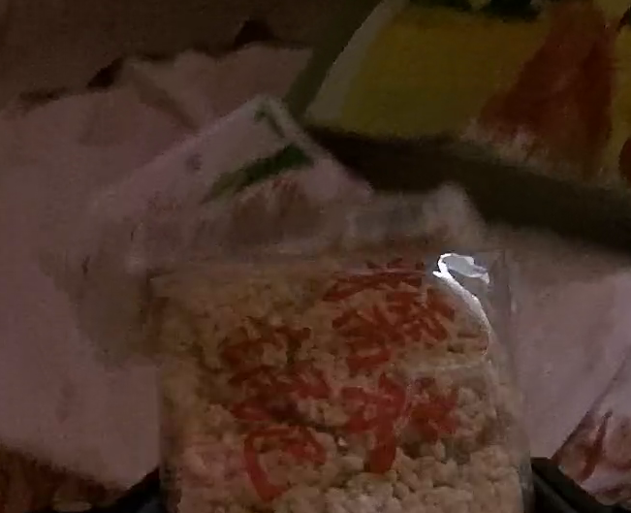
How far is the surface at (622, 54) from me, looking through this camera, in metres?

The camera is 0.289 m from the surface at (622, 54).

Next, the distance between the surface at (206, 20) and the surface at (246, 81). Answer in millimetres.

Looks like 75 mm.

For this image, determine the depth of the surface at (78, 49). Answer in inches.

Depth: 16.1 in.

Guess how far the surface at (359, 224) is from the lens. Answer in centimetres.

Close to 25.0 cm.

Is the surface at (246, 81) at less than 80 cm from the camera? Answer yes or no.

Yes.

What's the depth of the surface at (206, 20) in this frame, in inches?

Estimated at 16.7 in.

